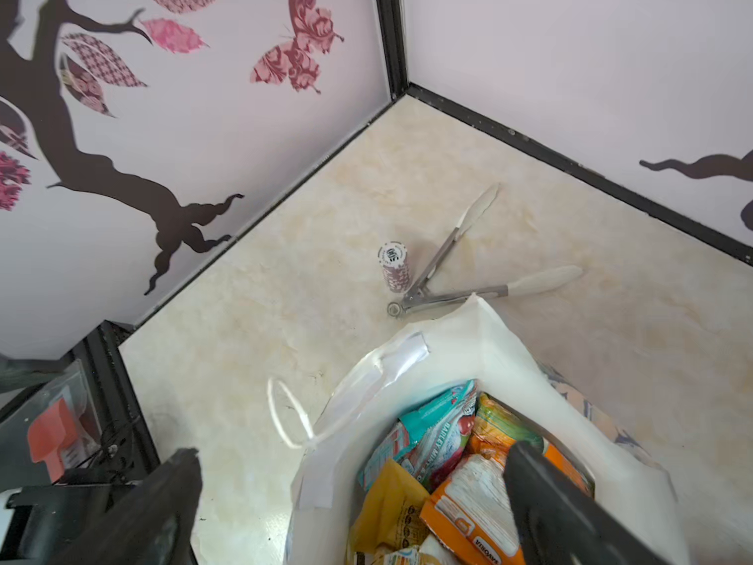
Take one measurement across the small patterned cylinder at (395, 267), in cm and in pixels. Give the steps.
True size: about 7.1 cm
Opposite edges: (388, 242), (403, 291)
Size in pixels = sqrt((403 - 388)^2 + (291 - 242)^2) = 51 px
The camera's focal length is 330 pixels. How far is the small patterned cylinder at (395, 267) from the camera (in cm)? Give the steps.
Distance = focal length * true size / size in pixels = 330 * 7.1 / 51 = 45.9 cm
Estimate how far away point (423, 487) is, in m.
0.291
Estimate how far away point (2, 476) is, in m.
0.507
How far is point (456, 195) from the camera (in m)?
0.541
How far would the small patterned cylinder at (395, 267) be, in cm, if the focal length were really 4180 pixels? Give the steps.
Distance = focal length * true size / size in pixels = 4180 * 7.1 / 51 = 581.9 cm
